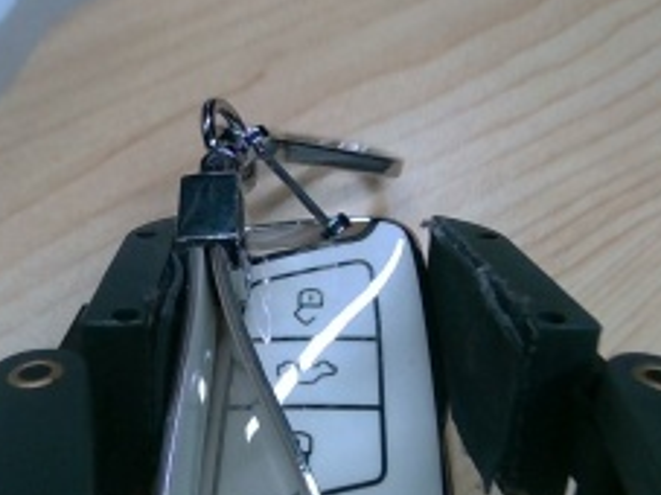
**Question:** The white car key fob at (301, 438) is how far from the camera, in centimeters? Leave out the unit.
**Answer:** 8.4

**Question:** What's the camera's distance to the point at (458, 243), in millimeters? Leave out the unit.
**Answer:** 96

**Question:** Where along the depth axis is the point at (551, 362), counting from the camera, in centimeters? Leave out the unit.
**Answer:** 7.6

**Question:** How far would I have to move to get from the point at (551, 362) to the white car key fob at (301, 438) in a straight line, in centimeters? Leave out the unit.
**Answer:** 3.2

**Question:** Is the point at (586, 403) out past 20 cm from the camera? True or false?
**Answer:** False

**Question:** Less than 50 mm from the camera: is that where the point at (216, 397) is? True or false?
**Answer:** False

